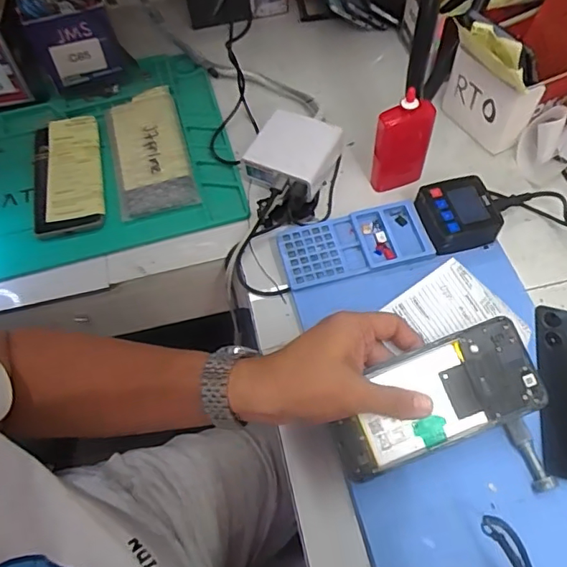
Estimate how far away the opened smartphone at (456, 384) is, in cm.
39.4
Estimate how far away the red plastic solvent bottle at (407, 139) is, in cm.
54.2
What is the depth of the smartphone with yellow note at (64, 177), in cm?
60.7
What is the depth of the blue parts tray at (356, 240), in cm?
53.3
